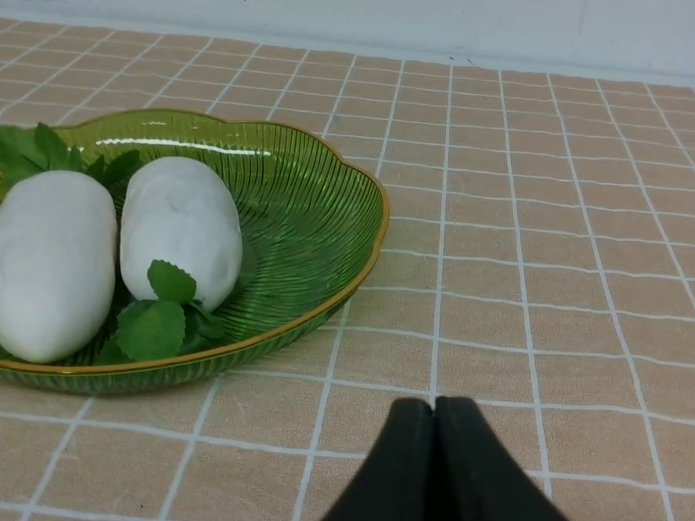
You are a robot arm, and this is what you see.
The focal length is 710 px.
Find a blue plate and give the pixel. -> The camera can't see the blue plate from here.
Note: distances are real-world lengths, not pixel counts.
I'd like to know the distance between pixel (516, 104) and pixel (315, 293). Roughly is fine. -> about 34 cm
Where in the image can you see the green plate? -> (317, 199)
